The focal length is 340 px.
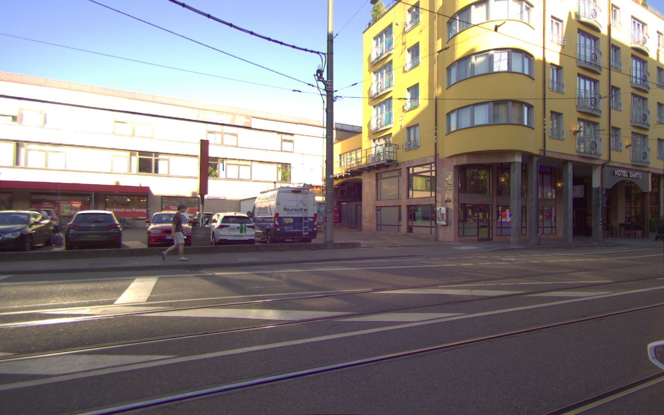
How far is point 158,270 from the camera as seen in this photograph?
1105 cm

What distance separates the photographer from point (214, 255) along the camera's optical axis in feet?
45.9

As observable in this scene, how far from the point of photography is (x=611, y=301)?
6897mm

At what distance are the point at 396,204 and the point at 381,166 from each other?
285cm

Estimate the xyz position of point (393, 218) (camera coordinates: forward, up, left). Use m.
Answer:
(25.55, -0.62, -4.45)

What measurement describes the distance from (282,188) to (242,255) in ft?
67.1

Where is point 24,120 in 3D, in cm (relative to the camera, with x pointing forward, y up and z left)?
(2546, 642, 2317)

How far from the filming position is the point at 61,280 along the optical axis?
1071 centimetres

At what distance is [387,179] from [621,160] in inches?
651

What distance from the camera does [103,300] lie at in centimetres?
836

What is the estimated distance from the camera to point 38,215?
2551 centimetres

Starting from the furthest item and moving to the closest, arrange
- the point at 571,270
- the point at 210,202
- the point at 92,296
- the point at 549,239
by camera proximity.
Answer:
the point at 210,202, the point at 549,239, the point at 571,270, the point at 92,296

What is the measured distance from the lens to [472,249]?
1828cm

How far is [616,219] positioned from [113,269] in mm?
35536

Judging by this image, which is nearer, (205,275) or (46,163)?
(205,275)

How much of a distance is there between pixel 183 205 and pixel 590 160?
31.2 metres

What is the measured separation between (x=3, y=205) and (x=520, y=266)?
108 ft

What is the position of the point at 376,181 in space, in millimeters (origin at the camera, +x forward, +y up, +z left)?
(27429, 2244, -3388)

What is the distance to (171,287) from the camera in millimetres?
10182

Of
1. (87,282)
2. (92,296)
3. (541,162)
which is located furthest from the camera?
(541,162)

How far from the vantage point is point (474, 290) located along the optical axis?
8377mm

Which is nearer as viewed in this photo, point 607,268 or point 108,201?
point 607,268

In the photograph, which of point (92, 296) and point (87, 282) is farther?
point (87, 282)
